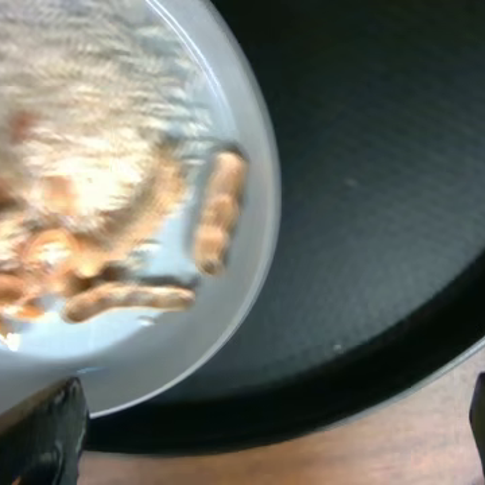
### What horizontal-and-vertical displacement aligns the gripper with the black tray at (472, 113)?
Translate 0.074 m right and 0.043 m up.

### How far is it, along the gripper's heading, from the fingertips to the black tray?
Still 0.103 m.

